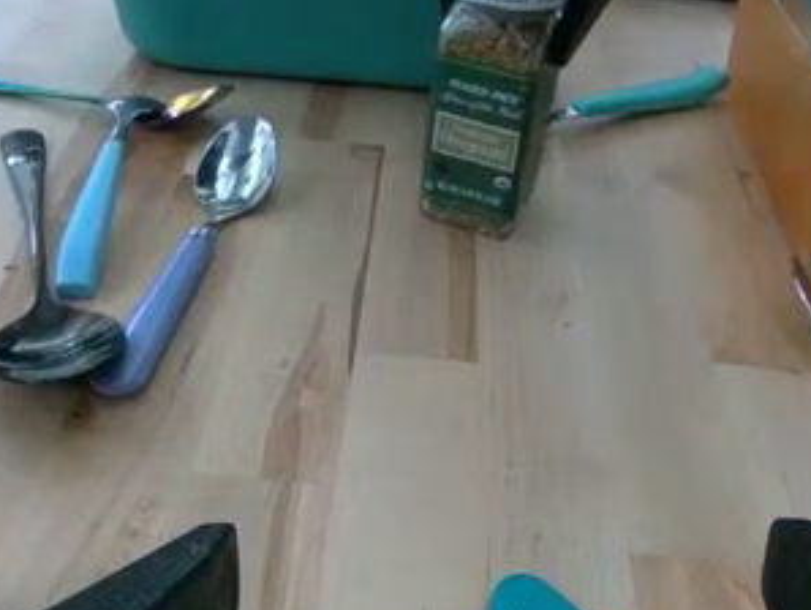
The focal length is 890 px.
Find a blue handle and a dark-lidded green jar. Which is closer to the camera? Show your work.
Blue handle: at (123, 379), depth ≈ 28.1 cm
Dark-lidded green jar: at (491, 96), depth ≈ 34.5 cm
Comparison: 28.1 < 34.5
Closer: blue handle
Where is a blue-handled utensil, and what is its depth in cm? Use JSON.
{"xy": [238, 164], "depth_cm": 37.4}
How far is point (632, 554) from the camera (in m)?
0.259
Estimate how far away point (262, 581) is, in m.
0.240
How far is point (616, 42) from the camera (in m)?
0.554
